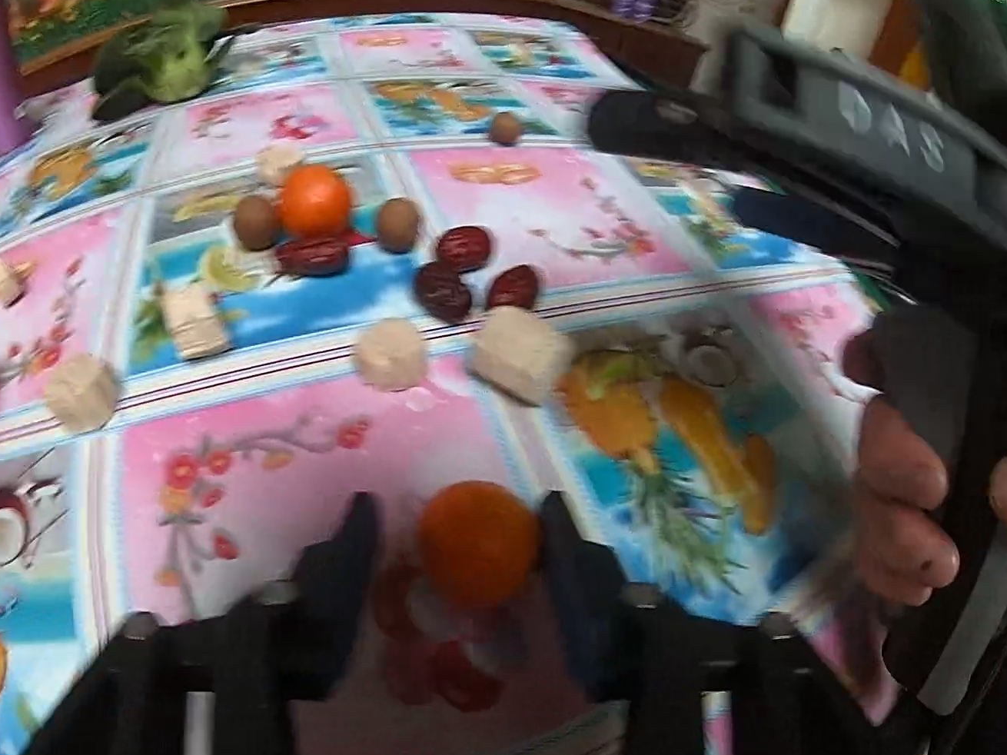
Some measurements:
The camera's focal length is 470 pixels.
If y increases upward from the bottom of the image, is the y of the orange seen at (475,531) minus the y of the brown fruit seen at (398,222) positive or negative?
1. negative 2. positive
1. negative
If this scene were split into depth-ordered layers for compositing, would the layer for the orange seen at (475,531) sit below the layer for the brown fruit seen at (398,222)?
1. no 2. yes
1. no
